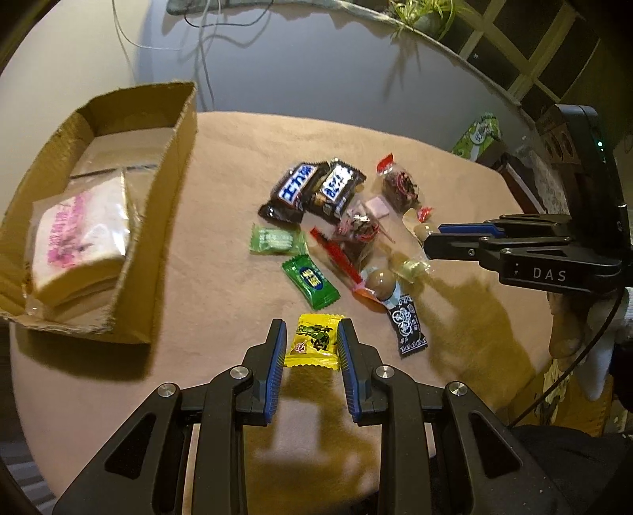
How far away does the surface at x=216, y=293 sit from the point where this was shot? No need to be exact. 6 in
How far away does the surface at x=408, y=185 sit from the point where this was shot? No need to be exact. 9 in
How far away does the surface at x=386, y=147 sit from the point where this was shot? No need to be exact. 13 in
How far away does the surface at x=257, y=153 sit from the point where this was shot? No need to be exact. 9 in
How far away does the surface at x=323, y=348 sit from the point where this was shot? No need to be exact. 5 in
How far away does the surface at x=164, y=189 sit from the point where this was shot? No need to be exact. 6 in
